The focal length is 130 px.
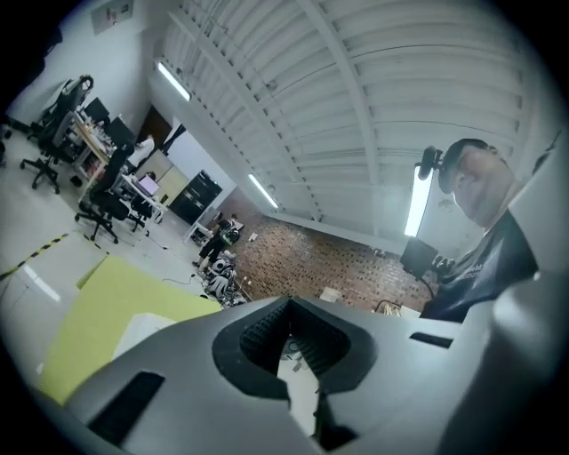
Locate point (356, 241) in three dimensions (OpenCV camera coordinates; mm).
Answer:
(1461, 230, 2773)

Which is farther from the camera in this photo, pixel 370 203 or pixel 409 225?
pixel 370 203

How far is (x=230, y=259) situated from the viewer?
4220 millimetres

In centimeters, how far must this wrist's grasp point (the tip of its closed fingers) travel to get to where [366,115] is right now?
174.9

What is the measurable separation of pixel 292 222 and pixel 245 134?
2.661m

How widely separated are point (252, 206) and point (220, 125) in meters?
3.723

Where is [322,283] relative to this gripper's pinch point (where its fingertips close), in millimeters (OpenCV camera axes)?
(668, 1031, 2499)

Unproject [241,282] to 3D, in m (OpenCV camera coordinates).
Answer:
(-1.368, 1.482, 3.637)

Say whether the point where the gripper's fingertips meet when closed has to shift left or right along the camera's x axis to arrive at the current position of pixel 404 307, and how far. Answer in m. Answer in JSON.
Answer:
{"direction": "right", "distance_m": 1.579}

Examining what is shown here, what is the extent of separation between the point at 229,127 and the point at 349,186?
295.2 cm

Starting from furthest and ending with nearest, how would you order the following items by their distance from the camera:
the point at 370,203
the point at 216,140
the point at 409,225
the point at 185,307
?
the point at 216,140, the point at 370,203, the point at 409,225, the point at 185,307

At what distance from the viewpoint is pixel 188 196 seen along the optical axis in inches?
275.58

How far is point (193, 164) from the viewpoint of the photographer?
242.36 inches

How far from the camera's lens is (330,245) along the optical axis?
9.991 ft

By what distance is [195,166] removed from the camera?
6.307m

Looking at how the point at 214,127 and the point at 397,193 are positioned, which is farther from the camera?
the point at 214,127

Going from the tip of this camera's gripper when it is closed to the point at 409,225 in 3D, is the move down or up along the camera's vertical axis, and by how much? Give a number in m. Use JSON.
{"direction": "up", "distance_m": 0.131}

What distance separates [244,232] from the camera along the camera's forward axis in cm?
501.8

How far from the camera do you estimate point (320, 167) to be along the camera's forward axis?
7.454ft

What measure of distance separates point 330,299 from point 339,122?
105.39 inches

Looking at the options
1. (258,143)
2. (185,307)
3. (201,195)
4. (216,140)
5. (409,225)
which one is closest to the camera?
(185,307)

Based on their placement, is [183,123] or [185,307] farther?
[183,123]

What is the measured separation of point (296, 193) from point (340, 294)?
2541mm

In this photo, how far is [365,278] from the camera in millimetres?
2243

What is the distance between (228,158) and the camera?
3.468 meters

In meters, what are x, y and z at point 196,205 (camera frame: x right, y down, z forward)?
(-5.772, -1.575, 7.470)

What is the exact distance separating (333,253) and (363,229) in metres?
0.894
